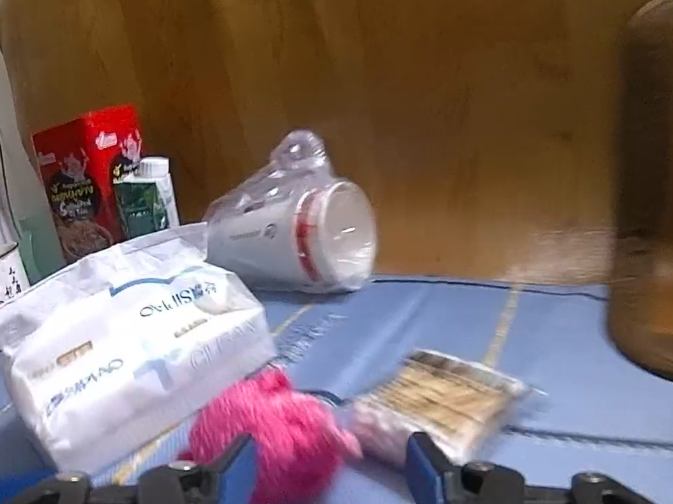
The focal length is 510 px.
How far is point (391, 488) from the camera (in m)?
0.212
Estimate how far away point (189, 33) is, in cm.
44.6
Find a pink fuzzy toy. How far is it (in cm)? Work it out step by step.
Position in the image: (274, 437)
Edge pixels: (219, 396), (318, 495)
Span in the image = sqrt((318 - 219)**2 + (495 - 396)**2) = 140 px
Actual span ~ 5.8 cm
Depth = focal length * actual span / span in the image = 510 * 5.8 / 140 = 21.1 cm
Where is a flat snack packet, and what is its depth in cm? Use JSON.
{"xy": [454, 393], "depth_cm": 23.0}
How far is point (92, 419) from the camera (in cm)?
23.3
